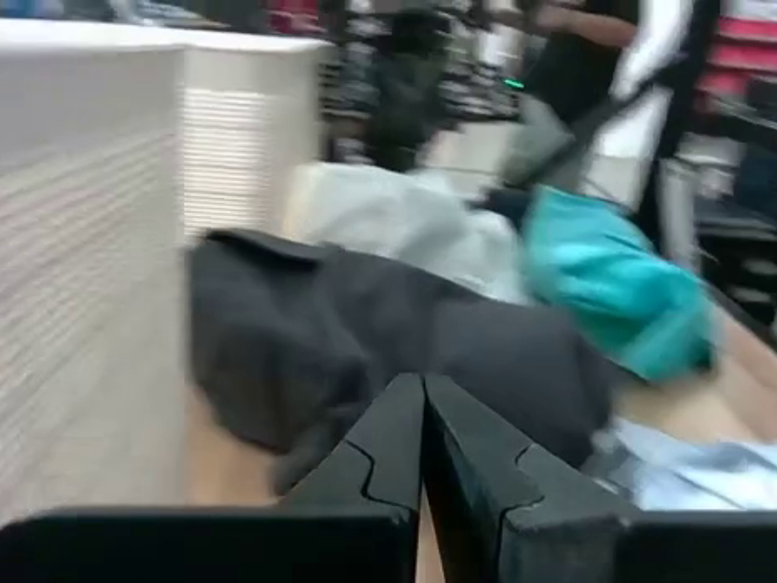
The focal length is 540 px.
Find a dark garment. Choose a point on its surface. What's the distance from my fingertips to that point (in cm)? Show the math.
Where the fingertips would meet: at (426, 401), depth ~ 11.0 cm
Dark garment: at (322, 319), depth ~ 31.4 cm
Forward = object depth - fingertip depth = 31.4 - 11.0 = 20.4 cm
Right of the fingertips ~ -4.1 cm
Down from the fingertips ~ -1.2 cm
Straight-line distance = sqrt(forward**2 + right**2 + down**2) = sqrt(20.4**2 + (-4.1)**2 + (-1.2)**2) = 20.8 cm
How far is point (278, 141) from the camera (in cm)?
39.0
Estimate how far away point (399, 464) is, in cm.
6.8
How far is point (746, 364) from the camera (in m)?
0.47
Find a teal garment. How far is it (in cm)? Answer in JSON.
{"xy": [633, 299], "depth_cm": 41.6}
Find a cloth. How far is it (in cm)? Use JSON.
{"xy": [389, 215], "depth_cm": 45.8}
